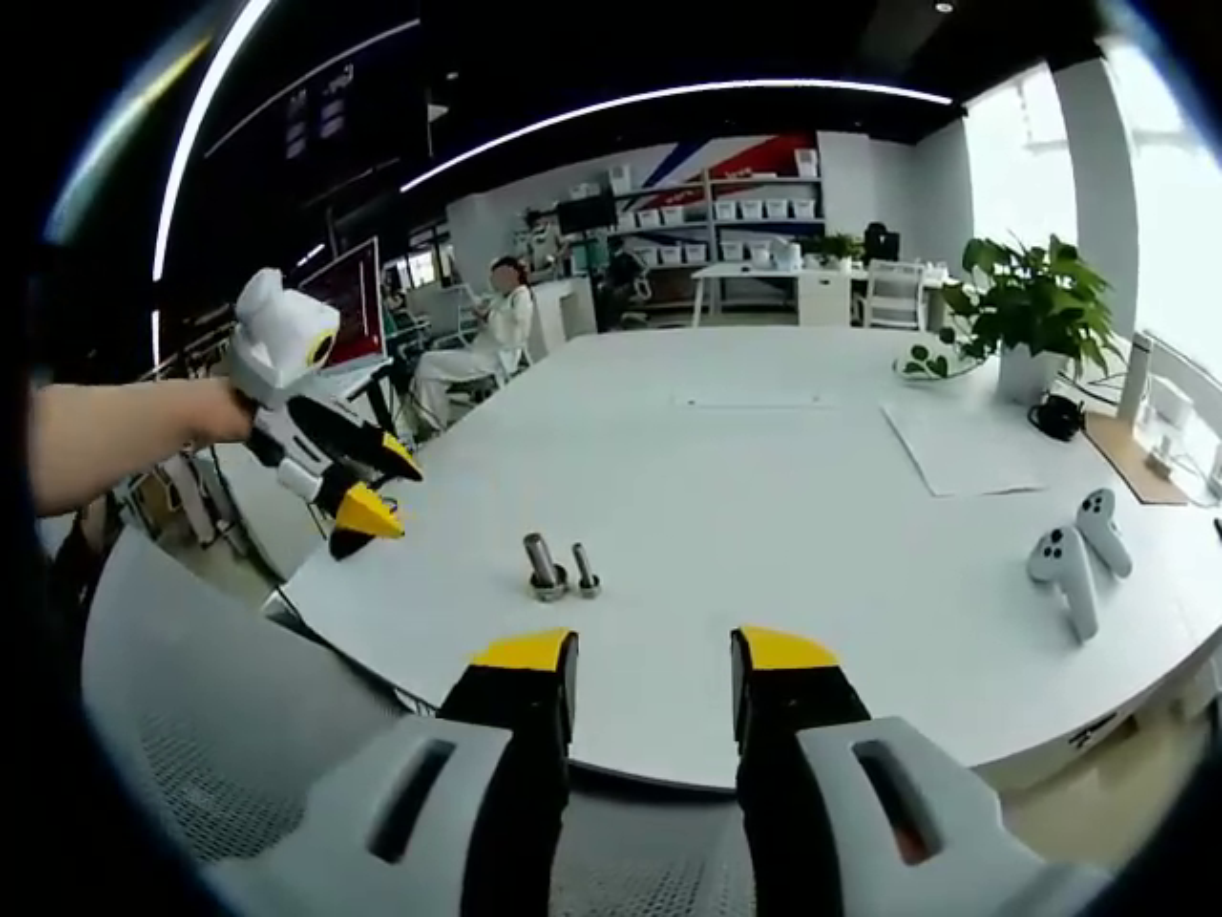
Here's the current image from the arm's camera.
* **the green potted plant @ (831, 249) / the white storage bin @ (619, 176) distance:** 3.540 m
